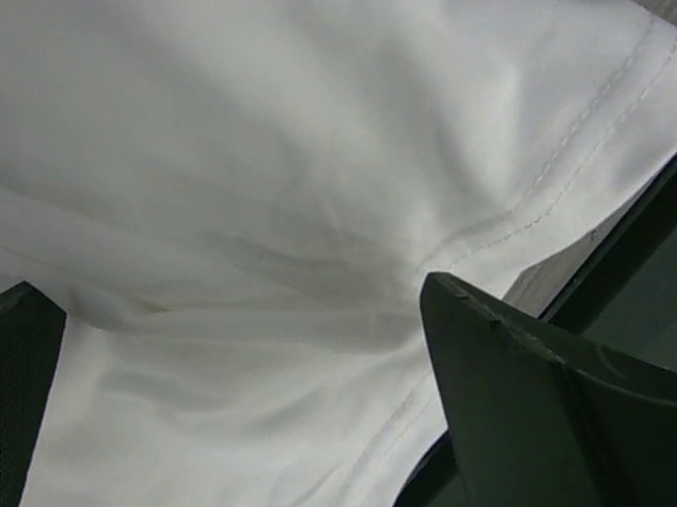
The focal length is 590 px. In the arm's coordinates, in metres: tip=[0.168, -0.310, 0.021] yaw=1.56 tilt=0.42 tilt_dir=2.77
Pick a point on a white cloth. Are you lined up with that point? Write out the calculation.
White cloth: pixel (209, 91)
Where the gripper would land: (248, 275)
Error right in the picture: about -0.009 m
Error up in the picture: about 0.048 m
Picture right, in the arm's axes = (cos(yaw), sin(yaw)) = (cos(1.56), sin(1.56)) = (0.011, 1.000)
Picture up, in the arm's axes = (-sin(yaw), cos(yaw)) = (-1.000, 0.011)
Move = error right * picture right + error up * picture up = -0.009 * (0.011, 1.000) + 0.048 * (-1.000, 0.011) = (-0.048, -0.008) m
Target = tip + move = (0.168, -0.310) + (-0.048, -0.008) = (0.120, -0.318) m
Distance to move = sqrt((-0.048)^2 + (-0.008)^2) = 0.049 m
Lined up (within 0.02 m)? 0.049 >= 0.02, so no
